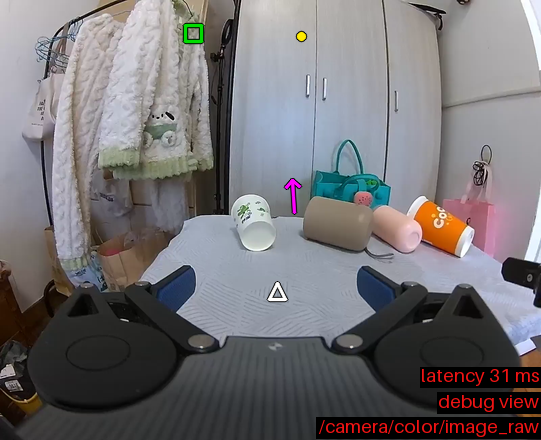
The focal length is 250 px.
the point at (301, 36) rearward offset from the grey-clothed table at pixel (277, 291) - 24 inches
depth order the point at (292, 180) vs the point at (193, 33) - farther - The point at (292, 180)
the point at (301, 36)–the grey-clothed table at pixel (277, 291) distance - 41 inches
